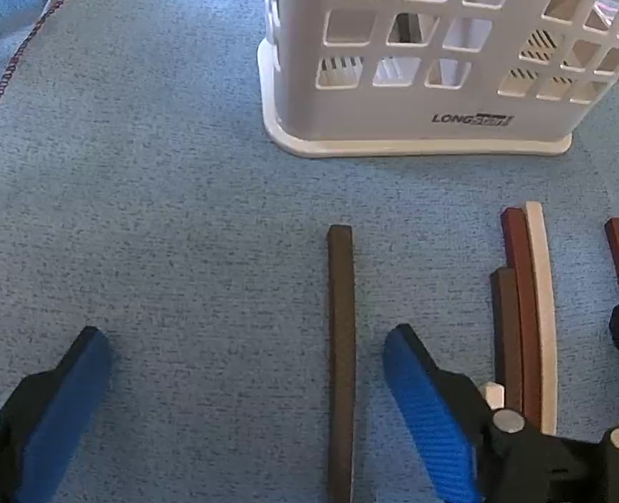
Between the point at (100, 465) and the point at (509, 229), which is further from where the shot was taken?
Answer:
point at (509, 229)
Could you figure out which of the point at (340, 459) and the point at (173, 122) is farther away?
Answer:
point at (173, 122)
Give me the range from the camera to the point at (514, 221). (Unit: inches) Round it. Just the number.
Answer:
6
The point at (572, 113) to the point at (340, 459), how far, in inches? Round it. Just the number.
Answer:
6
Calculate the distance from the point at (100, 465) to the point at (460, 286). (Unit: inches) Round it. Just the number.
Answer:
5
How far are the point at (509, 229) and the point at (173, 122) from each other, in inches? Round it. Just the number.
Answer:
5
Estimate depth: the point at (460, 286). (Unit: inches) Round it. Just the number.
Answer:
6
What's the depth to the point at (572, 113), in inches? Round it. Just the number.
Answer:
6
